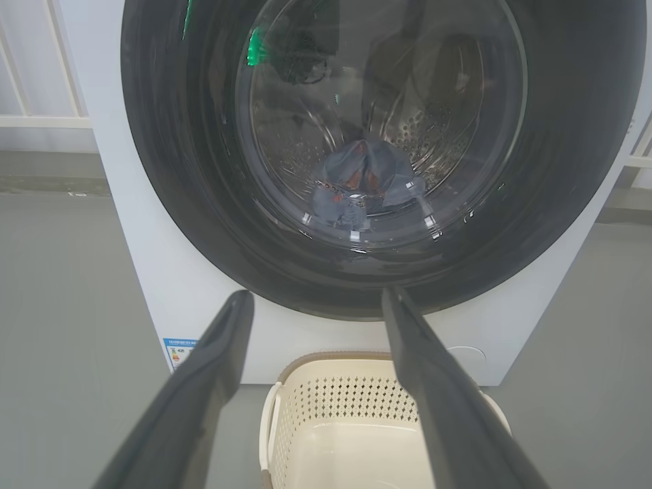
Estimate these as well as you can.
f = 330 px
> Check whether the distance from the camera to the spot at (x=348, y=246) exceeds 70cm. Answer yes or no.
no
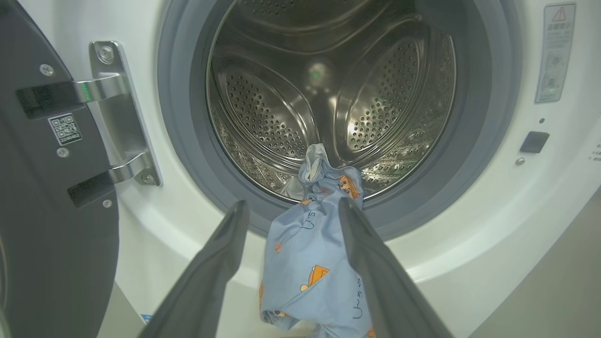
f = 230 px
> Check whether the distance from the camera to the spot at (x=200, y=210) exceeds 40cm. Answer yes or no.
no
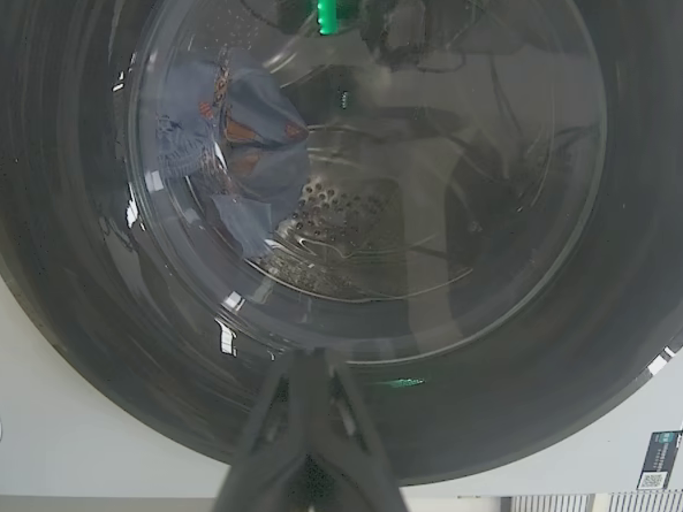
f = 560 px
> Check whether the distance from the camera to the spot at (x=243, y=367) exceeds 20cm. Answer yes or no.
yes
